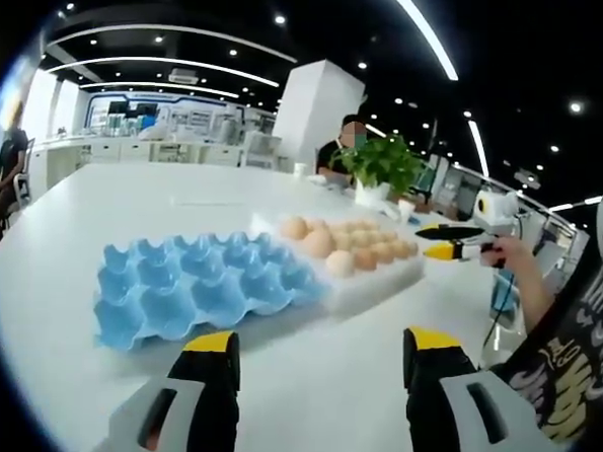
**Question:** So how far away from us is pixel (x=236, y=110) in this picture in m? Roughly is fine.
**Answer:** ~6.0 m

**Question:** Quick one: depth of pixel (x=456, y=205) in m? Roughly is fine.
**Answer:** ~4.6 m

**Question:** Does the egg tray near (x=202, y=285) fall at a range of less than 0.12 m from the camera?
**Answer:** No

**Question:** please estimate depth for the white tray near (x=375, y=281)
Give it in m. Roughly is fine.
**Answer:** ~0.3 m

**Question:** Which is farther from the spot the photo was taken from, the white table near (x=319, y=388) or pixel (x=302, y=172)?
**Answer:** Pixel (x=302, y=172)

